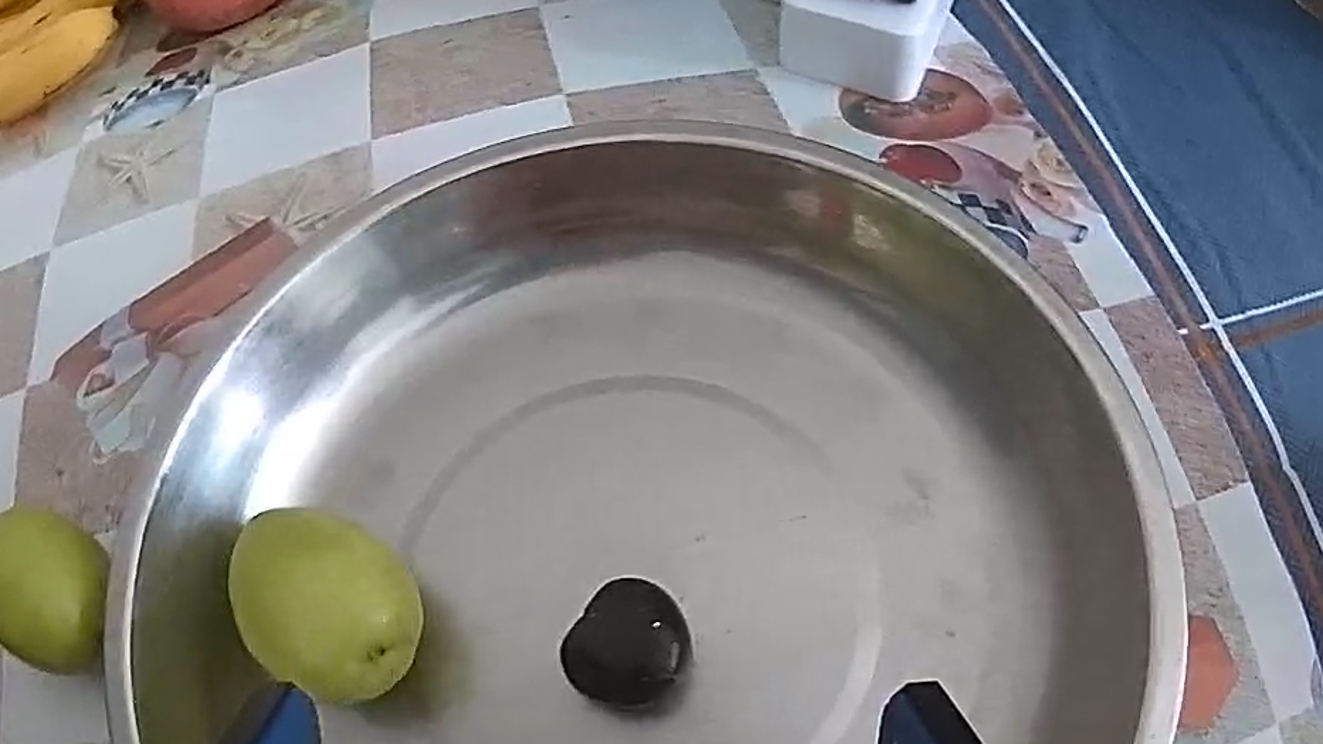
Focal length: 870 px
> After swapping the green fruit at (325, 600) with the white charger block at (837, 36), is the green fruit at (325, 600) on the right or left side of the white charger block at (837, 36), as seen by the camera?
Right.
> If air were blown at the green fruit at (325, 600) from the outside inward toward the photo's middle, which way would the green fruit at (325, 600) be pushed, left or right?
Right.
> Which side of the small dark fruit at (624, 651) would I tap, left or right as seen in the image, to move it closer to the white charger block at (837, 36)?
Left.
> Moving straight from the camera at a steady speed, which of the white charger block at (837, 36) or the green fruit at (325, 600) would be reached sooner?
The green fruit.
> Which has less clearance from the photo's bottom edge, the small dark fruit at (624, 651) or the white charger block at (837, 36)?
The small dark fruit.
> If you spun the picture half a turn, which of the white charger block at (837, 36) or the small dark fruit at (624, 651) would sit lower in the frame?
The white charger block.
